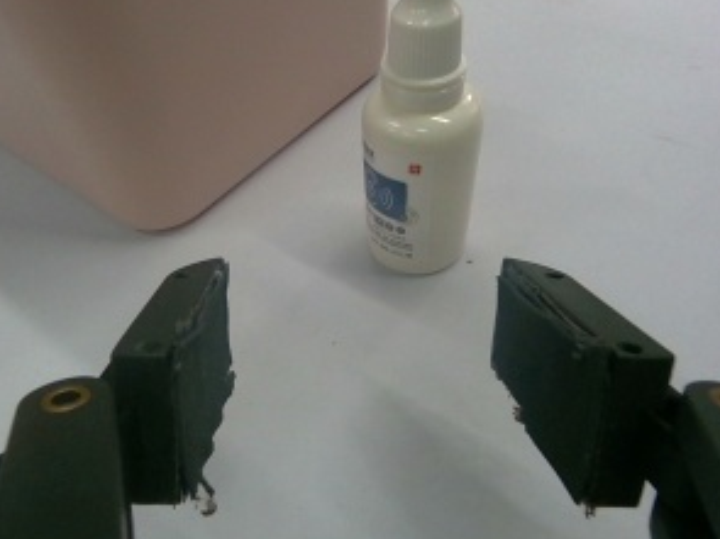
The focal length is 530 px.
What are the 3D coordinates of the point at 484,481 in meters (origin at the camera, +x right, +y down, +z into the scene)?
(0.029, 0.049, 0.126)

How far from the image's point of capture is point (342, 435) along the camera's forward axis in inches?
5.28

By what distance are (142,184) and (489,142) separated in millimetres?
128

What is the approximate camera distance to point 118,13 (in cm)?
12.5

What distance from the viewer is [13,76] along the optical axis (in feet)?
0.485

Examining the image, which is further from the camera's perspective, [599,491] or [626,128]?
[626,128]

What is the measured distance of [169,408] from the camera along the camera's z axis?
0.221 feet

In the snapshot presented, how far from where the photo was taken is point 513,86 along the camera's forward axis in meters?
0.232

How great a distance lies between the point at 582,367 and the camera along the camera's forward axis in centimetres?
7.6

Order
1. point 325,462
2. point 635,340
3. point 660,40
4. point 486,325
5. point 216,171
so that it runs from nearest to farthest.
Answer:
point 635,340
point 325,462
point 486,325
point 216,171
point 660,40

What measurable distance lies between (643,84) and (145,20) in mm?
197

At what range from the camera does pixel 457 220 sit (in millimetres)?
153

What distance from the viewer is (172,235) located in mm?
183

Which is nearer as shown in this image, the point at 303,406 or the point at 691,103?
the point at 303,406

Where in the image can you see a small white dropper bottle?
(421,159)

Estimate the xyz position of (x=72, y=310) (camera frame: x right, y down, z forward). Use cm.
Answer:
(-9.3, 1.3, 16.3)

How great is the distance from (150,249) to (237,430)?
3.03 inches

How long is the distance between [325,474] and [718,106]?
0.670 feet
